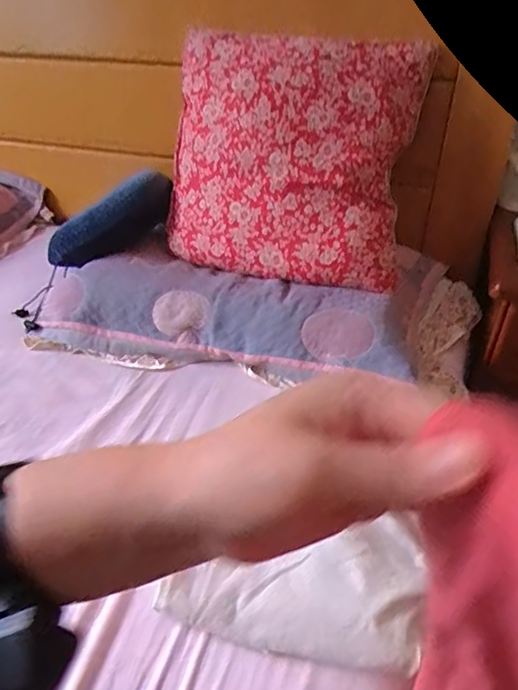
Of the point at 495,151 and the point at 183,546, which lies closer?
the point at 183,546

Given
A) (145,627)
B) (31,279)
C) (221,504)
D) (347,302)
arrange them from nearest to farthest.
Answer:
(221,504)
(145,627)
(347,302)
(31,279)

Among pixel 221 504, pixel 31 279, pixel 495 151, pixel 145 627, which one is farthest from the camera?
pixel 31 279

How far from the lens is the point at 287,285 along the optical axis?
906 mm

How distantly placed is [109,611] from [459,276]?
86.6 centimetres

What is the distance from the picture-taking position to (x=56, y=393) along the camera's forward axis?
2.883 ft

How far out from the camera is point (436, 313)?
3.143 feet

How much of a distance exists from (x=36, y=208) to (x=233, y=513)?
4.119 feet

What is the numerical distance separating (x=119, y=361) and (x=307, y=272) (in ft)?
1.19

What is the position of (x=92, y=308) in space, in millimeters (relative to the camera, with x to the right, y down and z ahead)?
(-305, -67, 940)

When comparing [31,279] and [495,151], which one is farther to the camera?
[31,279]

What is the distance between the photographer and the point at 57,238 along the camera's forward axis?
100.3 centimetres

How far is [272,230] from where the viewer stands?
894 mm

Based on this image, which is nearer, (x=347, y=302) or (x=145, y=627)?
(x=145, y=627)

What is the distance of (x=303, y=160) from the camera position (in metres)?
0.86

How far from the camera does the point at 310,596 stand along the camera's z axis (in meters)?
0.53

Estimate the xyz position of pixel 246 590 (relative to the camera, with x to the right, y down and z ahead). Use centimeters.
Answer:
(-1.4, 26.1, 54.7)

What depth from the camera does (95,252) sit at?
100.5cm

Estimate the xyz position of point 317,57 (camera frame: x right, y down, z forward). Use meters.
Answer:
(0.098, -0.484, 0.865)

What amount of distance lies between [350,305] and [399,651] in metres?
0.50

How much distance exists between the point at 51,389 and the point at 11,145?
855mm

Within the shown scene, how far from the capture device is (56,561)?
0.23m

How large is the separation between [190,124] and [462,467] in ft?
3.05
